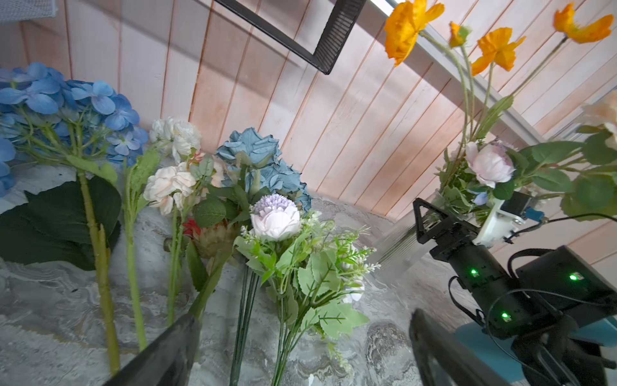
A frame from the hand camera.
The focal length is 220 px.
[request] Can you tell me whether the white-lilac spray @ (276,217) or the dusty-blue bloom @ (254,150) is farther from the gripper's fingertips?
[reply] The dusty-blue bloom
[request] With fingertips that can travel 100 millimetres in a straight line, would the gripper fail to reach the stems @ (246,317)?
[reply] Yes
